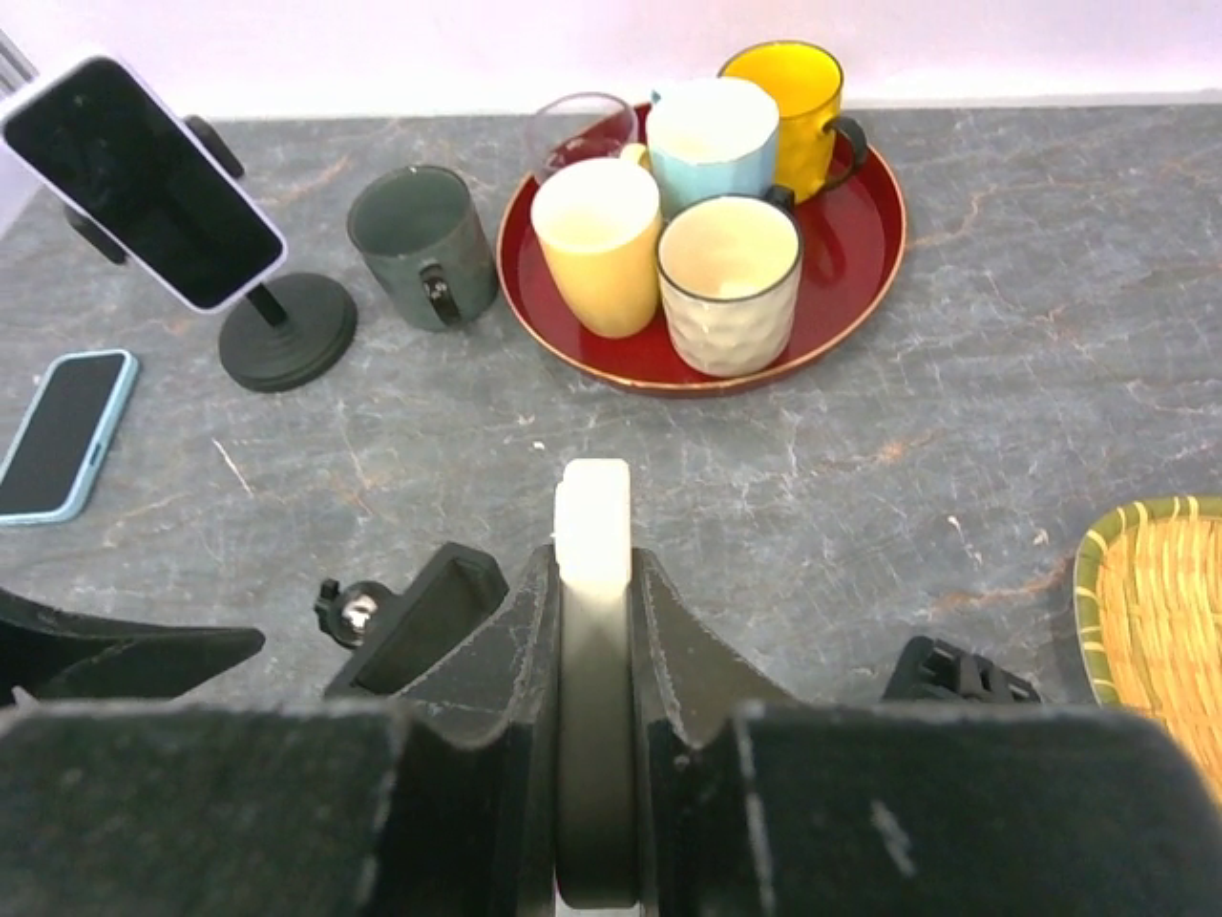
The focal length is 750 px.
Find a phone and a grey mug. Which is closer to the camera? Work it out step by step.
Phone: at (86, 125), depth ≈ 38.5 cm
Grey mug: at (392, 224), depth ≈ 55.2 cm
Compare the depths: 38.5 < 55.2
Closer: phone
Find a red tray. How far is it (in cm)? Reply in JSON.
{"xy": [854, 228], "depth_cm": 55.8}
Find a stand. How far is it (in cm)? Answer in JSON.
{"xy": [291, 333], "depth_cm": 57.6}
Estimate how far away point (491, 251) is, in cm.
60.9
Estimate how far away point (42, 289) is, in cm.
67.9
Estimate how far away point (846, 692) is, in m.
0.404
